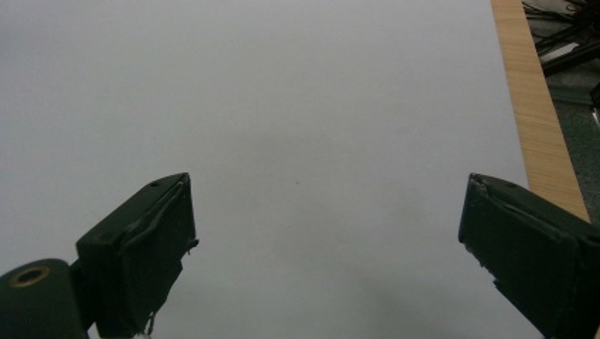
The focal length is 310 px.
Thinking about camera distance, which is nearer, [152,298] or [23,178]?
[152,298]

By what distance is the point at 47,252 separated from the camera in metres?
0.14

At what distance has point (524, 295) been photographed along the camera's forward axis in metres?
0.07

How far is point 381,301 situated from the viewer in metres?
0.13

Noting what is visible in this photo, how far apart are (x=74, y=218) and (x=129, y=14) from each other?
0.639 ft

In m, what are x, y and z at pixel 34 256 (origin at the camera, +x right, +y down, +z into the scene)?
(-0.125, 0.041, 0.144)

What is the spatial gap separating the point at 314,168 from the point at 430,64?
12.3 centimetres

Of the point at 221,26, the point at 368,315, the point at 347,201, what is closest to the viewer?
the point at 368,315

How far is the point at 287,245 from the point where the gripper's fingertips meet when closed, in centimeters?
4.4

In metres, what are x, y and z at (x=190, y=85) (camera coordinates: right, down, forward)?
(-0.073, -0.056, 0.206)

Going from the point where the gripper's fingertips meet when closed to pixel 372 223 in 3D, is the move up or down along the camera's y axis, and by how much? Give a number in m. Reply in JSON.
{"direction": "down", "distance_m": 0.020}

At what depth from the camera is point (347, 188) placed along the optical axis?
15.9cm

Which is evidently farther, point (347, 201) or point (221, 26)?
point (221, 26)

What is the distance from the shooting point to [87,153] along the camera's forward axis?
17.6 cm

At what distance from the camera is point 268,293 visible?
0.13 metres

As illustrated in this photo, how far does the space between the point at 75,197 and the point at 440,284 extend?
0.602 feet

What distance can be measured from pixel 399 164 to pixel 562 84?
4.283ft

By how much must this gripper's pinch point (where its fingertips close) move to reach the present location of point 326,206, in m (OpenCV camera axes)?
(0.004, 0.012, 0.041)

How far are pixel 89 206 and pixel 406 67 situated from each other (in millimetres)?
212

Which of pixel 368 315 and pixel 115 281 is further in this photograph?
pixel 368 315

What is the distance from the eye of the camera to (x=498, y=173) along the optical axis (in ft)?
0.54

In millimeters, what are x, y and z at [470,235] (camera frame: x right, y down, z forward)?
(50, 19, 90)

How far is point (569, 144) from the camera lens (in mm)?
929

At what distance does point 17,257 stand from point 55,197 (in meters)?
0.03

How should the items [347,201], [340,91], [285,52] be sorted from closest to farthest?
[347,201], [340,91], [285,52]

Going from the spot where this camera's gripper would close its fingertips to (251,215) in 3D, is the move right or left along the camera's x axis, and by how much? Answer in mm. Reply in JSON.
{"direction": "left", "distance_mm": 33}

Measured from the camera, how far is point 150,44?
234 millimetres
